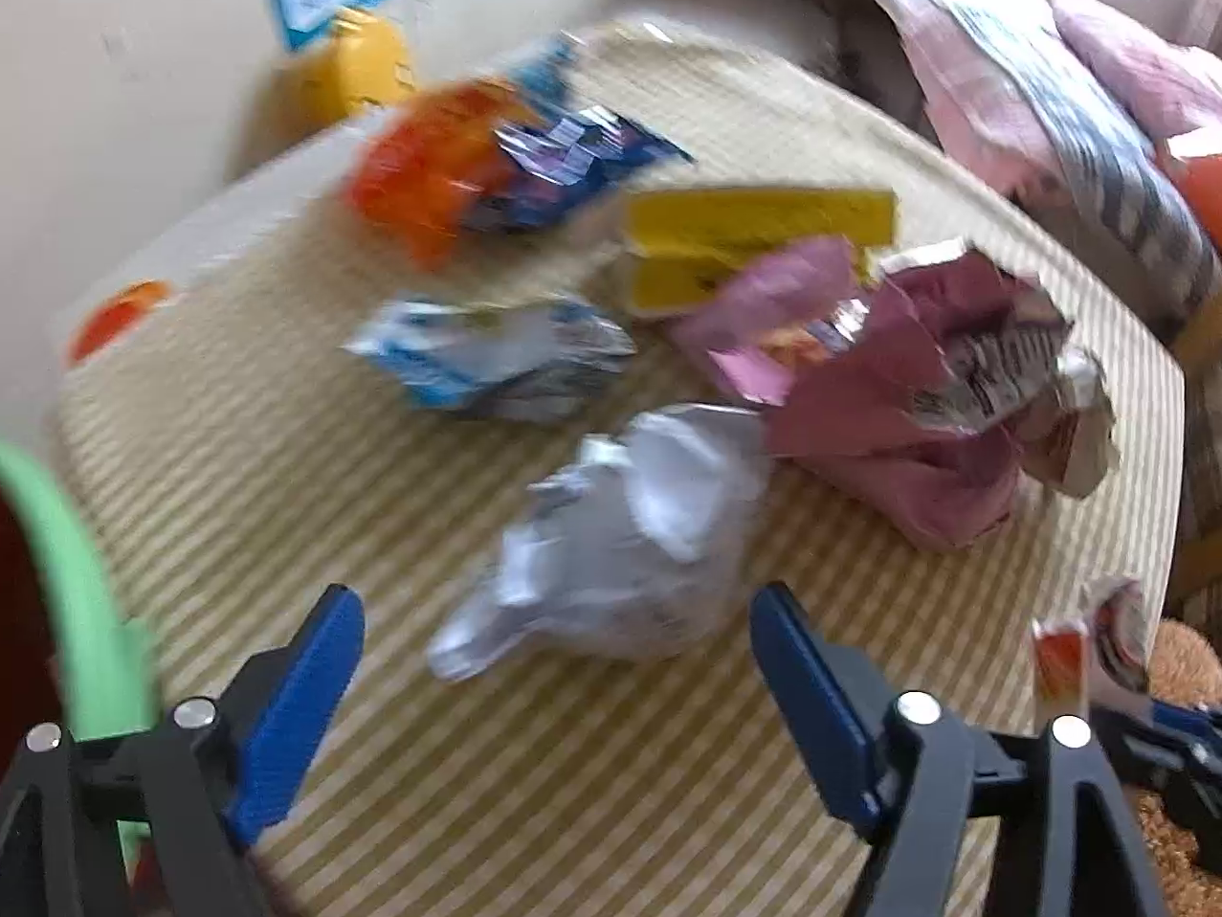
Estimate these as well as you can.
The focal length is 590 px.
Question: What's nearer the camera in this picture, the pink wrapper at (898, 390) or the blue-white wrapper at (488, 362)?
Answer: The pink wrapper

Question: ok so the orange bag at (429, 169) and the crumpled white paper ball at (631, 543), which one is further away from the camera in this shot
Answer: The orange bag

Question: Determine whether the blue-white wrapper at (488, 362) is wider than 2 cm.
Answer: Yes

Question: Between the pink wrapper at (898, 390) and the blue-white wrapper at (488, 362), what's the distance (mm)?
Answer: About 125 mm

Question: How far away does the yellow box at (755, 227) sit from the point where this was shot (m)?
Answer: About 0.203 m

